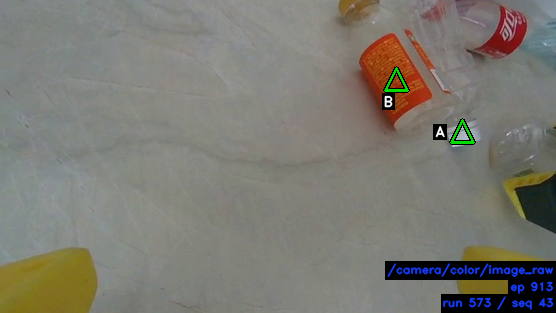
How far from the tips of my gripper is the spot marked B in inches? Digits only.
10.7
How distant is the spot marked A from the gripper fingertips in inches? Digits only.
13.2
